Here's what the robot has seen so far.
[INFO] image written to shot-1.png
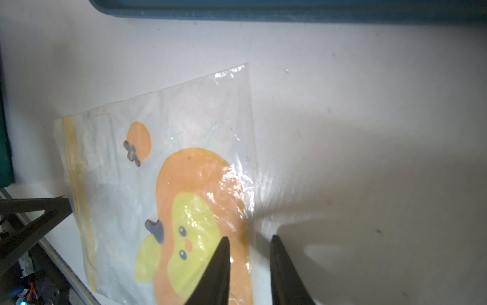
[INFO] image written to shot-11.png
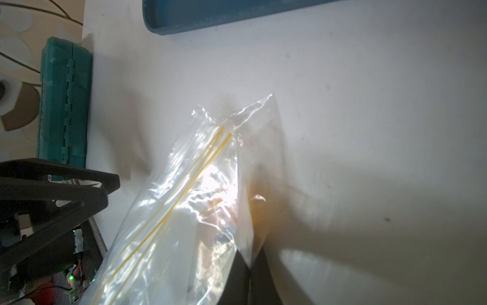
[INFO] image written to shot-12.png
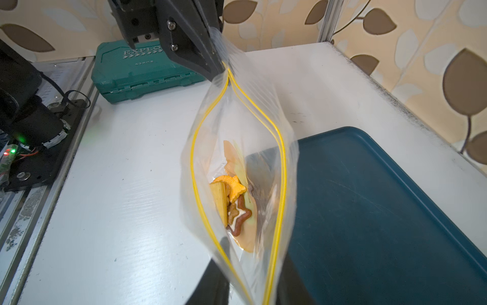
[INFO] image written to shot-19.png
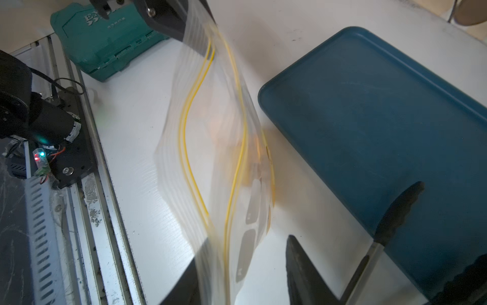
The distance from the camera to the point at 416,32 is 34.8 centimetres.
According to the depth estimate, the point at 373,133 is 27.3 centimetres from the camera.
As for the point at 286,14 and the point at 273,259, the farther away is the point at 286,14.
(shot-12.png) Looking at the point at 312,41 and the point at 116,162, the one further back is the point at 312,41.
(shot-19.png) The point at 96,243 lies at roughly 25.8 centimetres from the camera.
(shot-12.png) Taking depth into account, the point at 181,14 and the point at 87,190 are 30.1 centimetres apart.
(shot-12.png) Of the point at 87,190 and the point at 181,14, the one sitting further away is the point at 87,190.
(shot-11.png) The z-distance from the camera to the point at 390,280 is 6.3 centimetres.
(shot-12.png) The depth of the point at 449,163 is 31.1 centimetres.
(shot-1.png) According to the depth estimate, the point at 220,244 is 8.6 centimetres from the camera.
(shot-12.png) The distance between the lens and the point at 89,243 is 23.3 centimetres.
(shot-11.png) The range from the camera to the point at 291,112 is 8.3 centimetres.
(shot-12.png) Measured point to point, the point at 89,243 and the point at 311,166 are 34.6 centimetres apart.
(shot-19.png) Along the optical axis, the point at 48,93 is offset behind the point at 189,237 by 11.7 centimetres.
